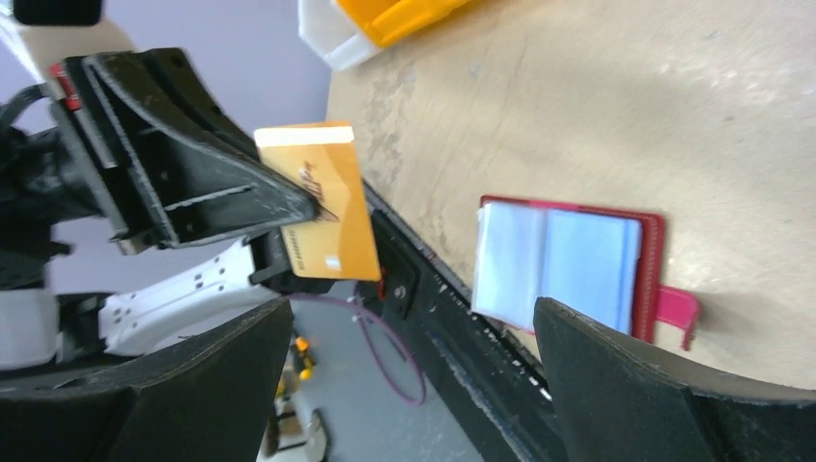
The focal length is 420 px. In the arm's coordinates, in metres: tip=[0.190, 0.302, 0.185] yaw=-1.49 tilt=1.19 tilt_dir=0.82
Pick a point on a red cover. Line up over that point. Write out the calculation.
Red cover: pixel (650, 264)
Where the gripper would land: (672, 274)
Offset right in the picture ≈ -0.009 m
Offset up in the picture ≈ 0.005 m
Picture right, in the arm's axes = (cos(yaw), sin(yaw)) = (cos(-1.49), sin(-1.49)) = (0.081, -0.997)
Picture up, in the arm's axes = (-sin(yaw), cos(yaw)) = (0.997, 0.081)
Move = offset right × picture right + offset up × picture up = -0.009 × (0.081, -0.997) + 0.005 × (0.997, 0.081) = (0.004, 0.009) m
New position = tip + move = (0.190, 0.302) + (0.004, 0.009) = (0.194, 0.311) m
Length of the move = √(0.004² + 0.009²) = 0.010 m
Lined up to begin with (within 0.02 m)? 0.010 < 0.02, so yes
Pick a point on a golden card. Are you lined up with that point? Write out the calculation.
Golden card: pixel (307, 151)
Where the gripper would land: (672, 274)
Offset right in the picture ≈ -0.074 m
Offset up in the picture ≈ 0.064 m
Picture right, in the arm's axes = (cos(yaw), sin(yaw)) = (cos(-1.49), sin(-1.49)) = (0.081, -0.997)
Picture up, in the arm's axes = (-sin(yaw), cos(yaw)) = (0.997, 0.081)
Move = offset right × picture right + offset up × picture up = -0.074 × (0.081, -0.997) + 0.064 × (0.997, 0.081) = (0.058, 0.079) m
New position = tip + move = (0.190, 0.302) + (0.058, 0.079) = (0.248, 0.381) m
Length of the move = √(0.058² + 0.079²) = 0.098 m
Lined up (within 0.02 m)? 0.098 ≥ 0.02, so no
